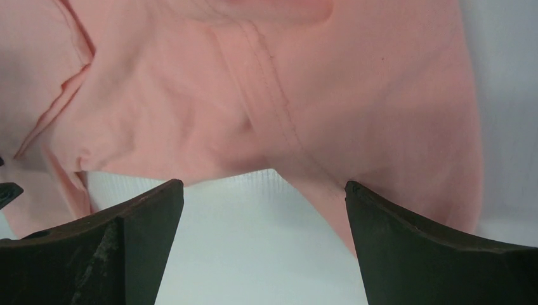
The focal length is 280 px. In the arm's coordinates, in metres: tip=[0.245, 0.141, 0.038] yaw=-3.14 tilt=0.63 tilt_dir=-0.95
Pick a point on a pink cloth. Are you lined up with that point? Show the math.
Pink cloth: pixel (316, 89)
Where the gripper would land if lowered vertically: (280, 168)
Gap right in the image: about 0.020 m
Gap up in the image: about 0.049 m
Image right, in the arm's axes = (cos(yaw), sin(yaw)) = (cos(-3.14), sin(-3.14)) = (-1.000, -0.002)
Image up, in the arm's axes = (-sin(yaw), cos(yaw)) = (0.002, -1.000)
Move = gap right * image right + gap up * image up = 0.020 * (-1.000, -0.002) + 0.049 * (0.002, -1.000) = (-0.020, -0.049) m
New position = tip + move = (0.245, 0.141) + (-0.020, -0.049) = (0.225, 0.092) m
Distance to move = sqrt((-0.020)^2 + (-0.049)^2) = 0.053 m
Lined up (within 0.02 m)? 0.053 >= 0.02, so no
